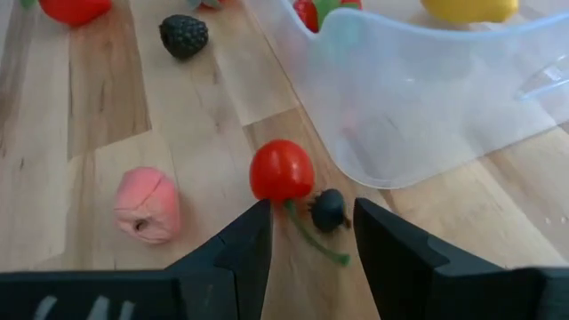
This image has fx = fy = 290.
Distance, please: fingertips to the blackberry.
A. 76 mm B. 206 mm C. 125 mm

C

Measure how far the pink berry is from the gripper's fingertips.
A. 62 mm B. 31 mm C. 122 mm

A

